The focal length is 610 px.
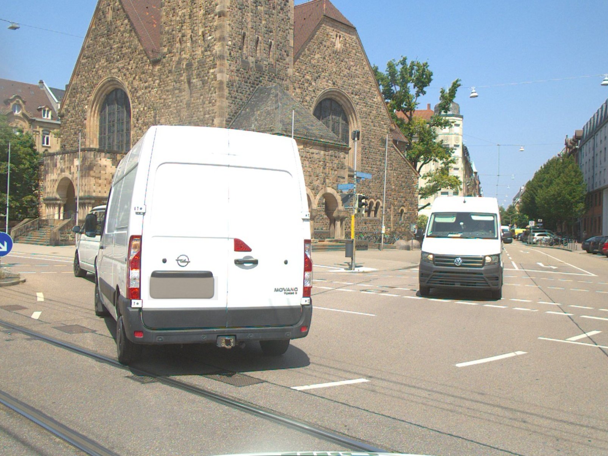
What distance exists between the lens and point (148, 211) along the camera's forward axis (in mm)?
5950

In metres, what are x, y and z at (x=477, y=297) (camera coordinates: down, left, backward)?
(1.60, -4.18, -14.88)

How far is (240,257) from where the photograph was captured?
6.24 meters

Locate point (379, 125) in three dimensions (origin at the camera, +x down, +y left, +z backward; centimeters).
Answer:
(-913, -708, -5765)

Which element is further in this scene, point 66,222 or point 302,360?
point 66,222

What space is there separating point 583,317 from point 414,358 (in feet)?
19.7

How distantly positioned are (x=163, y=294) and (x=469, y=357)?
3.92 meters

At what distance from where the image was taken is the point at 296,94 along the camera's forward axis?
48.9 meters

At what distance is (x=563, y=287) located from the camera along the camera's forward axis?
18548 mm

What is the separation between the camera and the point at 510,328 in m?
10.0

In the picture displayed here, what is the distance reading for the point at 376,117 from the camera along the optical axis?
5733cm

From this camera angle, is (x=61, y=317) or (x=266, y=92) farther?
(x=266, y=92)

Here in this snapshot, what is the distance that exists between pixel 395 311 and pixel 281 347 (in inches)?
210

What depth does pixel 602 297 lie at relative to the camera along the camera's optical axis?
15.9 m

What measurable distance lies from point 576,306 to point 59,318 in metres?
10.6

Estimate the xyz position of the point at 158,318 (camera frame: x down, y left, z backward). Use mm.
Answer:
(833, 1402, -5915)

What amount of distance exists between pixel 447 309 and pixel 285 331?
6725mm

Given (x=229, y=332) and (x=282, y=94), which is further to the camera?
(x=282, y=94)

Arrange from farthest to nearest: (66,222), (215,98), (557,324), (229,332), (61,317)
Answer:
(66,222) → (215,98) → (557,324) → (61,317) → (229,332)

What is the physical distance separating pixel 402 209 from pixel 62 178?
32812 millimetres

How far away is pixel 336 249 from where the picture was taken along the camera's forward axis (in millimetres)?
38896

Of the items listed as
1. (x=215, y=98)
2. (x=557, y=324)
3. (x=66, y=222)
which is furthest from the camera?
(x=66, y=222)

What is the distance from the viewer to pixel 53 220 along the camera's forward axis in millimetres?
48593
